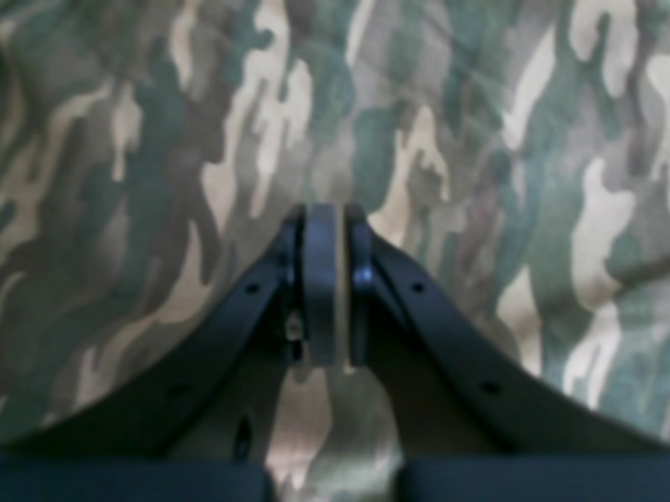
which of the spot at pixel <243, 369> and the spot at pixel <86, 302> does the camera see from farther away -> spot at pixel <86, 302>
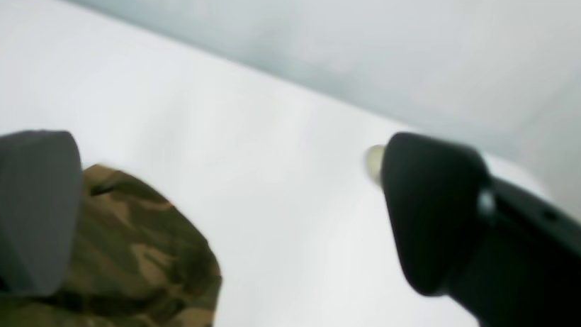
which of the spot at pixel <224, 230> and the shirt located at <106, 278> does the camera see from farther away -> spot at pixel <224, 230>
